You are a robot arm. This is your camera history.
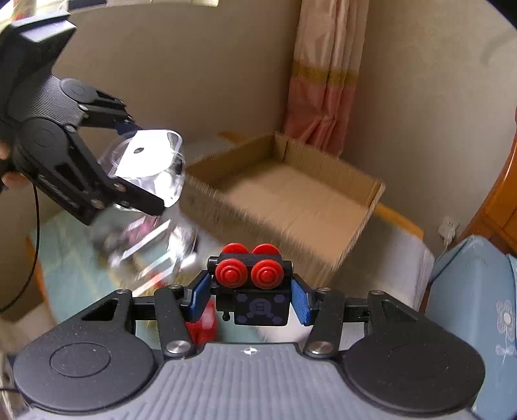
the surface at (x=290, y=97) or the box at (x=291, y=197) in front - the box at (x=291, y=197)
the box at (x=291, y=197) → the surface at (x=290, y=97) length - 57.8 cm
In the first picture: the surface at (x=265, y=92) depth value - 75.8 cm
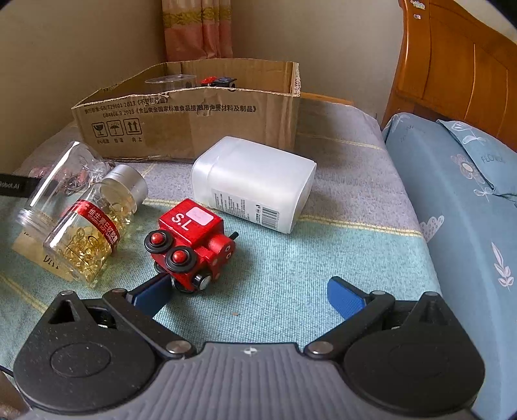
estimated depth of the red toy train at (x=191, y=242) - 14.0 cm
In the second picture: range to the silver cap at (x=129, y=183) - 17.0 cm
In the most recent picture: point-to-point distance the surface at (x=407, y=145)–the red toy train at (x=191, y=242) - 81.3 cm
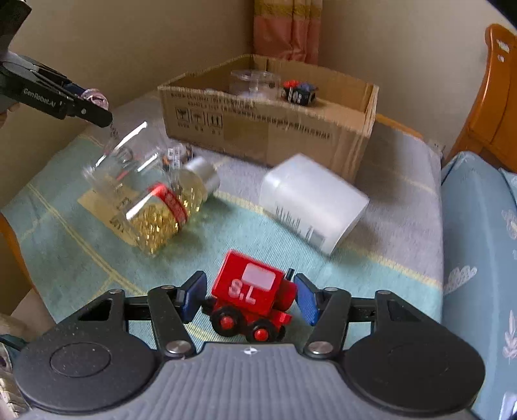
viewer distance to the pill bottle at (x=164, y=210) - 18.6 cm
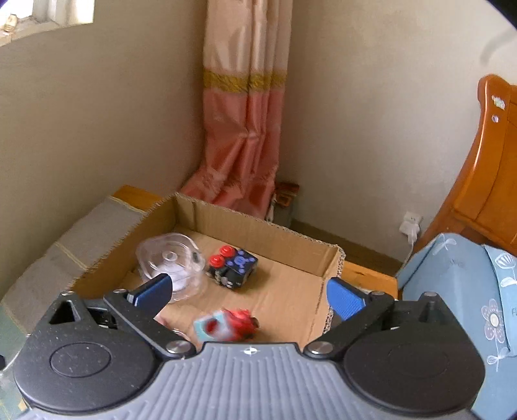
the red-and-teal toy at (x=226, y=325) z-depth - 20.5 cm
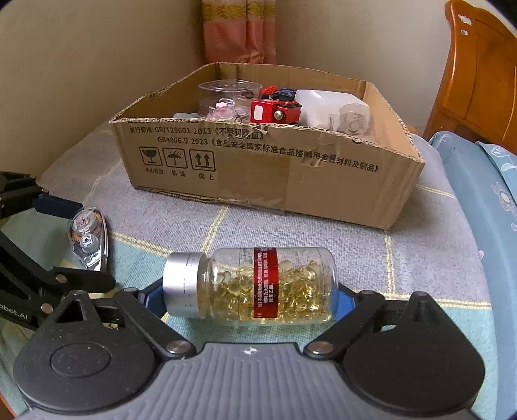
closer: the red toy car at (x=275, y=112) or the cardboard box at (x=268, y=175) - the cardboard box
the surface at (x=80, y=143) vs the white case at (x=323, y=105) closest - the white case at (x=323, y=105)
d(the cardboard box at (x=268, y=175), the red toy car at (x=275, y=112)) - 12.3 cm
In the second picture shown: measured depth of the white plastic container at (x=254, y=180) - 16.7 cm
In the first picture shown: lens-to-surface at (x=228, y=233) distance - 32.0 cm
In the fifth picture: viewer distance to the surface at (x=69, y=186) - 23.0 cm
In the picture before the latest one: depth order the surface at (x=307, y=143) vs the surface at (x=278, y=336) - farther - the surface at (x=307, y=143)
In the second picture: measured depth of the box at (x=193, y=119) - 20.6 cm
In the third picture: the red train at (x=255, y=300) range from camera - 11.7 cm
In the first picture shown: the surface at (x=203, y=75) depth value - 54.0 cm
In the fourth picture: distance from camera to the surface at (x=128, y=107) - 45.4 cm
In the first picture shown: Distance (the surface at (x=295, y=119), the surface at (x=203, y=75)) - 43.4 cm
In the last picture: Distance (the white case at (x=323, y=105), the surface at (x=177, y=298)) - 25.4 cm
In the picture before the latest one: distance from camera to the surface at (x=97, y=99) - 36.8 cm
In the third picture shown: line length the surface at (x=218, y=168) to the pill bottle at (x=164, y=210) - 10.6 cm
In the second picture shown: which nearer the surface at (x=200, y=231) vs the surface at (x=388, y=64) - the surface at (x=200, y=231)
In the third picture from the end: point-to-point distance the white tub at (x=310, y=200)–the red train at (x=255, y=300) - 10.6 cm
